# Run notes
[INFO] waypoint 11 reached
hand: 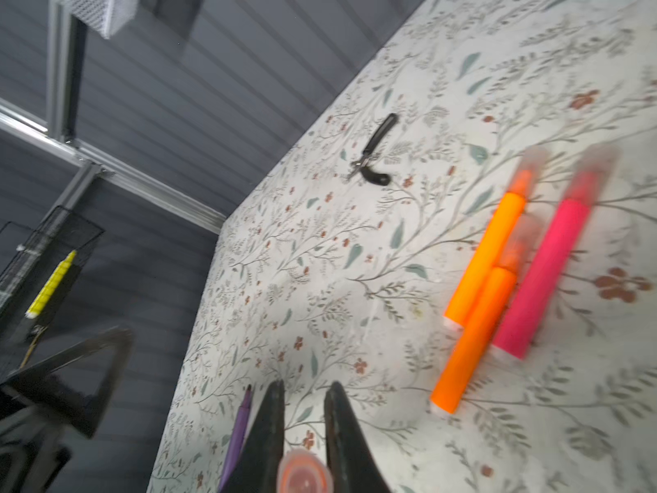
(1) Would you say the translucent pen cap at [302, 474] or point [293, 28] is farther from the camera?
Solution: point [293, 28]
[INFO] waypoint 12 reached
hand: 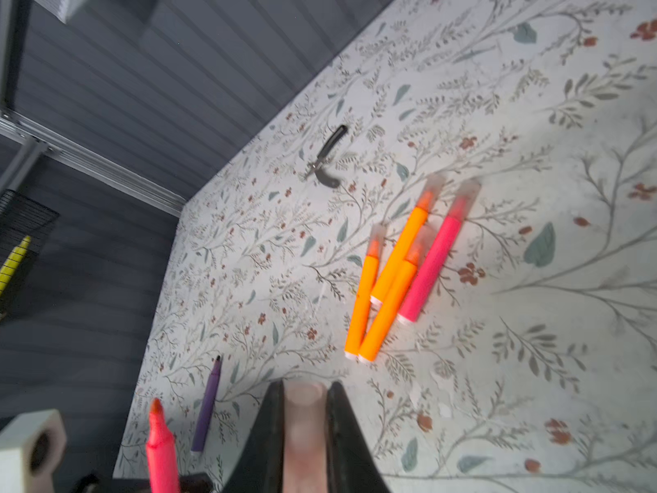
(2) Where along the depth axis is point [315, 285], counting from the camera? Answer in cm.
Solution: 35.2
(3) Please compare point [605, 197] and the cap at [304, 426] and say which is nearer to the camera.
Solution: cap at [304, 426]
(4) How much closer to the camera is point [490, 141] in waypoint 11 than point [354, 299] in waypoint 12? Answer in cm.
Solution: 5.8
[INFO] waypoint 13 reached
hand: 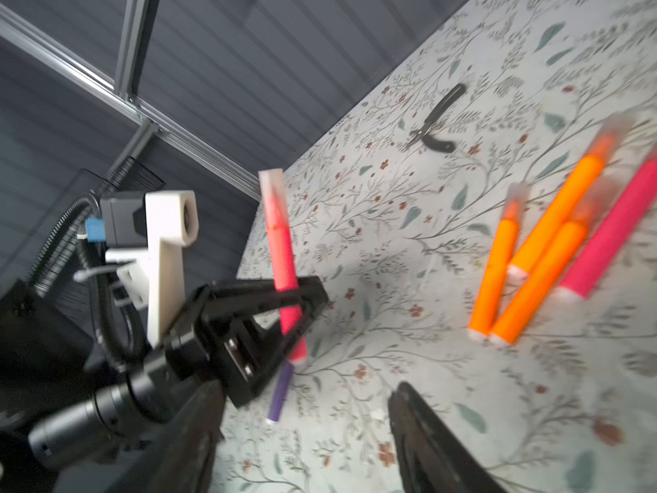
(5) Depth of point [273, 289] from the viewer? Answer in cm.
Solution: 19.5
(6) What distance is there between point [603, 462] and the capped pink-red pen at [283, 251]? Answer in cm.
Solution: 21.0
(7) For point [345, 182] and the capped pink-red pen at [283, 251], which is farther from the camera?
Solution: point [345, 182]
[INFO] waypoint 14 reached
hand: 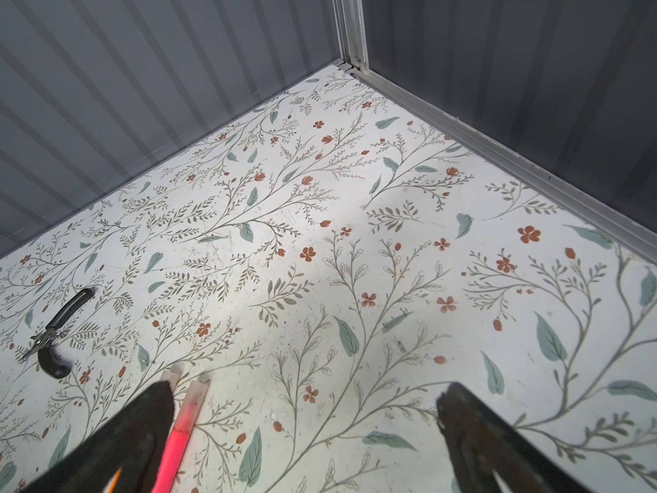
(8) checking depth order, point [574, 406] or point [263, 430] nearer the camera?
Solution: point [574, 406]
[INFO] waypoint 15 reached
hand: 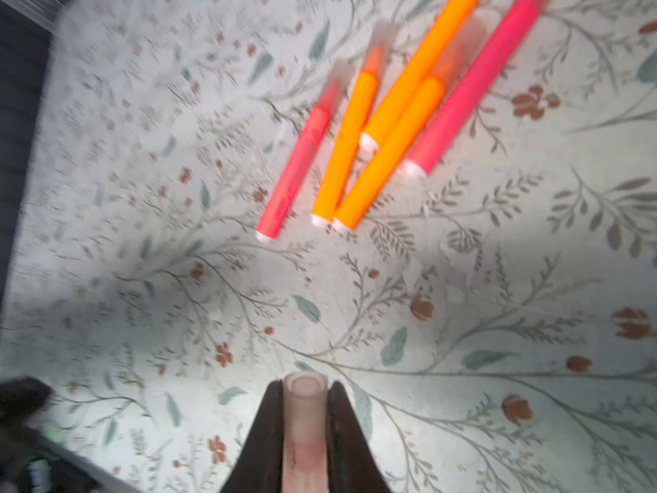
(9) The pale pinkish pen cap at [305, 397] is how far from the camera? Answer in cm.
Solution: 8.2
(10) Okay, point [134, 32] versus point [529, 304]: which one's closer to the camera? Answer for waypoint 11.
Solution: point [529, 304]
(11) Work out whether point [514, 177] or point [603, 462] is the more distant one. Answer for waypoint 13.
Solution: point [514, 177]
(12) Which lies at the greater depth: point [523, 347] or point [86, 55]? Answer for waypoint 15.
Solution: point [86, 55]
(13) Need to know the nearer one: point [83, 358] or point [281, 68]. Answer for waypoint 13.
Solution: point [83, 358]
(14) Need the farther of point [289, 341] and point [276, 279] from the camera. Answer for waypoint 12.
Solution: point [276, 279]
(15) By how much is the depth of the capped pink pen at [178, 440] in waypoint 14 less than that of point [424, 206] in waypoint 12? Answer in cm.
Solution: 6.7
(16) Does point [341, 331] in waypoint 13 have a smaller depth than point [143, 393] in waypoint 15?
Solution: no
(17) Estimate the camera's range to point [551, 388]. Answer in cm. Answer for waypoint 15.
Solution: 13.3
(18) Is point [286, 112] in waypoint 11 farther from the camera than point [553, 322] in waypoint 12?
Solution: yes
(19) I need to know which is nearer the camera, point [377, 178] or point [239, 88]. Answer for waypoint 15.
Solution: point [377, 178]
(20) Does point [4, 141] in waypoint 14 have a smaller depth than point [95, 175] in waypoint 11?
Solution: yes
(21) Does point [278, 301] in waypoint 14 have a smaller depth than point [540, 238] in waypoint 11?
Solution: no
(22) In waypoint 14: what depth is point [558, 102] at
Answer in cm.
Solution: 28.1
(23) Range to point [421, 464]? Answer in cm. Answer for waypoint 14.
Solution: 18.5
